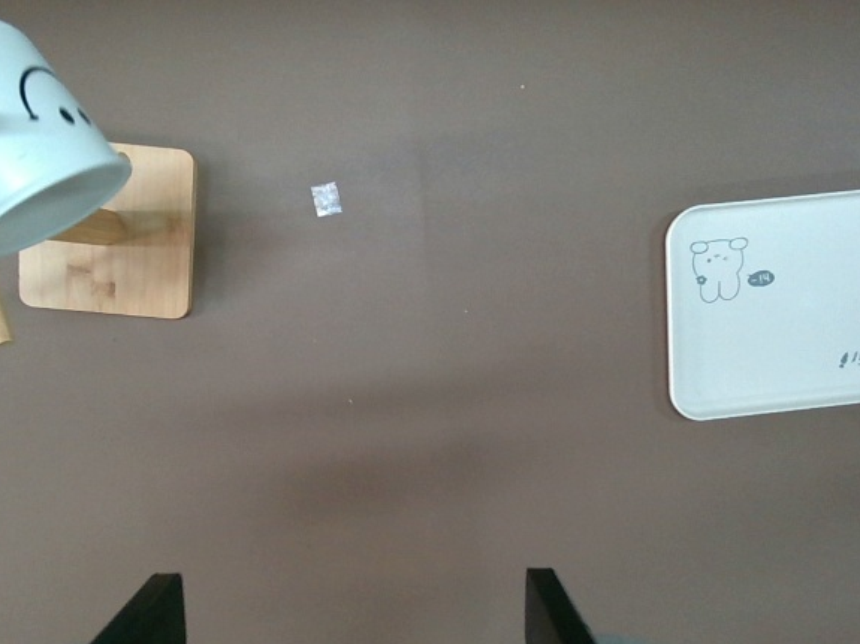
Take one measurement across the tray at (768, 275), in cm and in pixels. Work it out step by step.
Actual size ~ 21.8 cm
Edges: (766, 200), (771, 410)
Apparent size = sqrt((771 - 766)**2 + (410 - 200)**2) = 210 px
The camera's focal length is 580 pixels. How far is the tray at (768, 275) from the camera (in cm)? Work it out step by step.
Distance from the camera = focal length * actual size / apparent size = 580 * 21.8 / 210 = 60.2 cm
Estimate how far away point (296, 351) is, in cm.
58.2
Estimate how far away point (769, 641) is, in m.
0.66
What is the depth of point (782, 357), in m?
0.60
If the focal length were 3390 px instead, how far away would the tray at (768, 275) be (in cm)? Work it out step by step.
Distance from the camera = focal length * actual size / apparent size = 3390 * 21.8 / 210 = 351.9 cm
